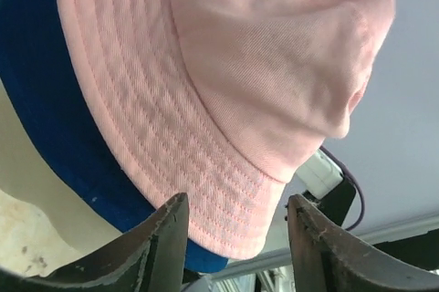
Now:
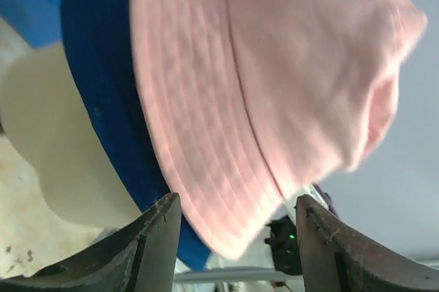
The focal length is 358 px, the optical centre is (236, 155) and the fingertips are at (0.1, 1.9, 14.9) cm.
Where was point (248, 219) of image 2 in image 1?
[260, 219]
